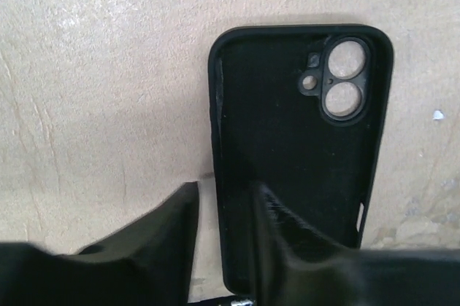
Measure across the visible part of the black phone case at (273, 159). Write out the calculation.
Actual size ≈ 8.0 cm
Opposite edges: (213, 161), (376, 156)
Apparent size = √((376 - 213)² + (161 - 156)²) = 163 px
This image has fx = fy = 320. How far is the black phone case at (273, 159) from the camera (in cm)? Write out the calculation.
Depth = focal length · actual size / apparent size = 320 · 8.0 / 163 = 15.7 cm
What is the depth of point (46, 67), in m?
0.132
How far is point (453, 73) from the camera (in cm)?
14.2
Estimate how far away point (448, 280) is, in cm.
3.1
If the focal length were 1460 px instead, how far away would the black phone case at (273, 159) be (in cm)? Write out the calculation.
Depth = focal length · actual size / apparent size = 1460 · 8.0 / 163 = 71.7 cm
